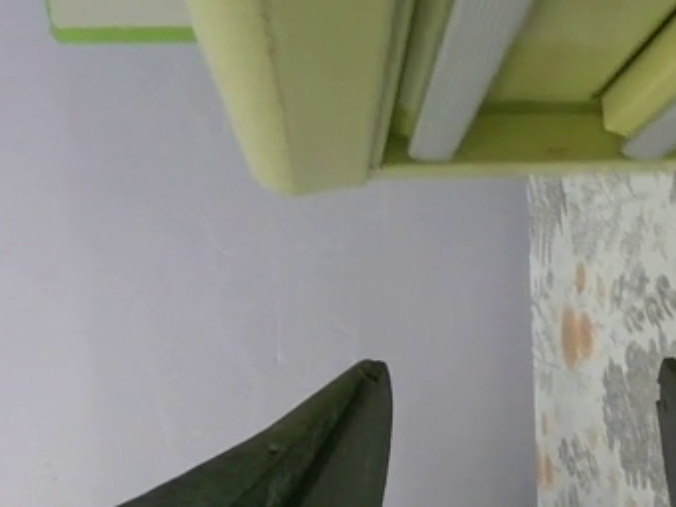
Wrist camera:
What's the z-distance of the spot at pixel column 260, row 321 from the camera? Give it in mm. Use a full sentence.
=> The distance between the camera and the spot at pixel column 260, row 321 comes out to 790 mm.
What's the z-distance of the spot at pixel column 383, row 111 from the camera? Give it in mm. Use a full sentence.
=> The distance between the camera and the spot at pixel column 383, row 111 comes out to 189 mm.
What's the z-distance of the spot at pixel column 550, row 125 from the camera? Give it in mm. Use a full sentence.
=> The distance between the camera and the spot at pixel column 550, row 125 comes out to 242 mm.
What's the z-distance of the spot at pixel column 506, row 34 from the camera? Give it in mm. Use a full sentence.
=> The distance between the camera and the spot at pixel column 506, row 34 comes out to 156 mm.
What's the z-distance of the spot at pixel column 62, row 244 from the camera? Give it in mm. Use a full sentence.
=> The distance between the camera and the spot at pixel column 62, row 244 comes out to 784 mm.
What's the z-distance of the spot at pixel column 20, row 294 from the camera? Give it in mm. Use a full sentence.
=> The distance between the camera and the spot at pixel column 20, row 294 comes out to 788 mm.
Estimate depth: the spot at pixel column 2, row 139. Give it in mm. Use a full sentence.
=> Along the camera's viewing axis, the spot at pixel column 2, row 139 is 779 mm out.
